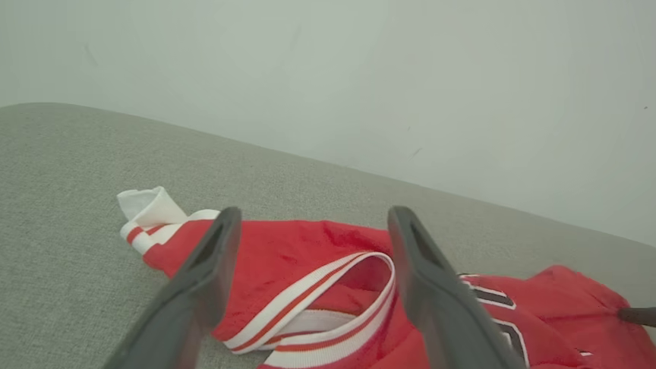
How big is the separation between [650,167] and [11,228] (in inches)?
39.91

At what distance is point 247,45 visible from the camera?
615 millimetres

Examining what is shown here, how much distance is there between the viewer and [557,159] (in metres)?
0.732

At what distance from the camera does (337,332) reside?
0.202 metres

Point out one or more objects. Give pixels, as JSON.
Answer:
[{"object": "garment", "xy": [294, 253]}]

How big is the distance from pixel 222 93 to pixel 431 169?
41.6cm

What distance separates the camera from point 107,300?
0.689 ft

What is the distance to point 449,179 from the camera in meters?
0.737

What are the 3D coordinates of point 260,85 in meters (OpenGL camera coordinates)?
(-0.116, 0.171, -0.641)

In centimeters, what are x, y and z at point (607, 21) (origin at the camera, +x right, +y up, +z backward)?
(46.7, 27.3, -63.4)

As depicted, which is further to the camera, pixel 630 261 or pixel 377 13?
pixel 377 13

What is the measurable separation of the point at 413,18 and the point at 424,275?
61.7 cm

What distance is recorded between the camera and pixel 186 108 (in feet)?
2.125

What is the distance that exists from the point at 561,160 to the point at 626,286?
1.189ft

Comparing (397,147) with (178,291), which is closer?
(178,291)

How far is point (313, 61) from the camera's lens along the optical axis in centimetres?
63.2

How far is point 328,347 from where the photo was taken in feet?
0.661

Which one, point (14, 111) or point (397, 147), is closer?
point (14, 111)
